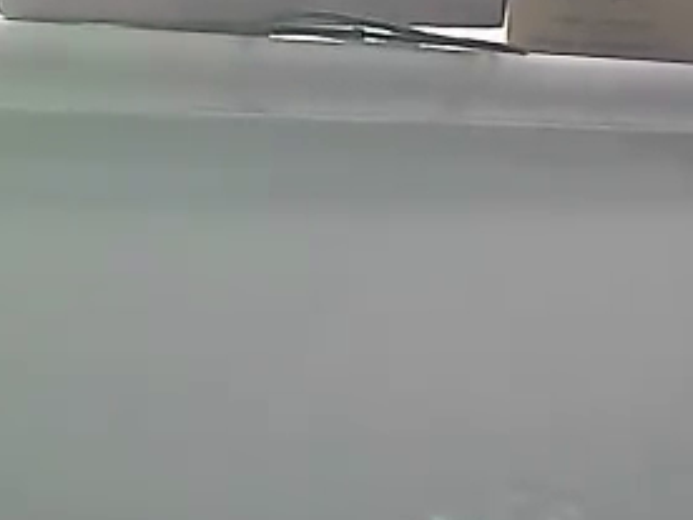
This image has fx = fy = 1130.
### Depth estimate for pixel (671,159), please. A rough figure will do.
The depth is 0.52 m.

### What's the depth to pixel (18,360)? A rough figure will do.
Maybe 0.45 m.

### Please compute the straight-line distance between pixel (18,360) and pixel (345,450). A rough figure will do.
Around 0.14 m.

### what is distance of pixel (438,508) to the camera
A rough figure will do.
0.51 m from the camera.

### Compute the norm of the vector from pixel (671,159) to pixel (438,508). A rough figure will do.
Close to 0.19 m.

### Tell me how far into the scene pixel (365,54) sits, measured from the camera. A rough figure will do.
0.45 m.

